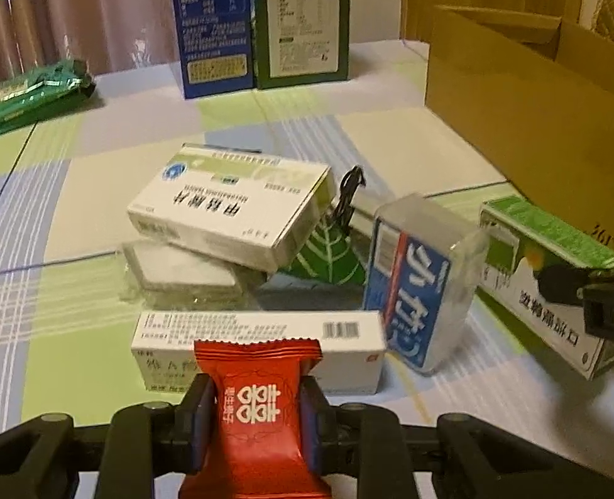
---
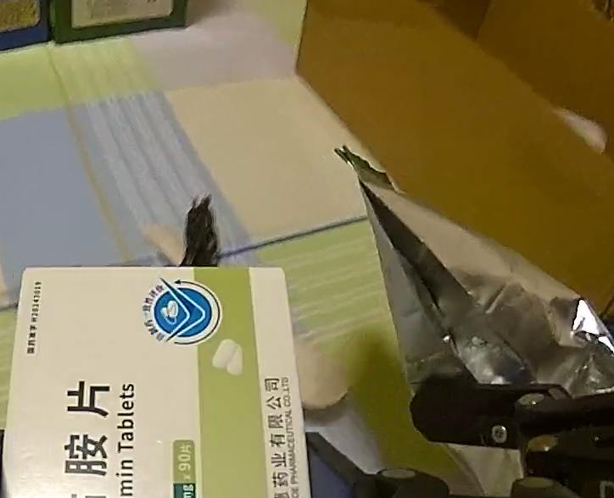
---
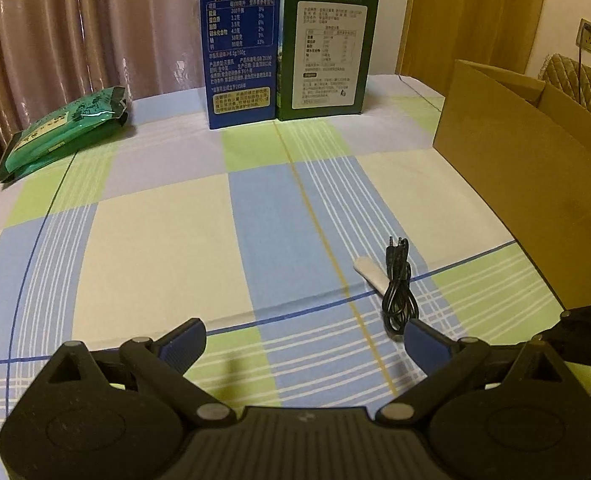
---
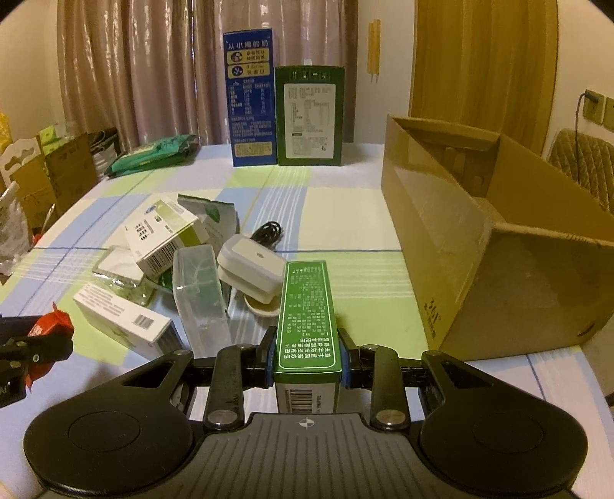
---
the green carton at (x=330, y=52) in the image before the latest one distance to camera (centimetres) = 35.0
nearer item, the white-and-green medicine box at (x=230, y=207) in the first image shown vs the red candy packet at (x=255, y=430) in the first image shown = red candy packet
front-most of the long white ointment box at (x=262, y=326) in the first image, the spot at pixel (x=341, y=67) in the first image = long white ointment box at (x=262, y=326) in the first image
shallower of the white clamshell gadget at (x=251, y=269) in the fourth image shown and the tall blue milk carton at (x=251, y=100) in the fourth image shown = white clamshell gadget
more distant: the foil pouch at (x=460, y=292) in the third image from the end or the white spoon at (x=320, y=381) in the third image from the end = white spoon
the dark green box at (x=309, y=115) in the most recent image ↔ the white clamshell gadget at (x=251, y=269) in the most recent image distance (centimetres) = 37.8
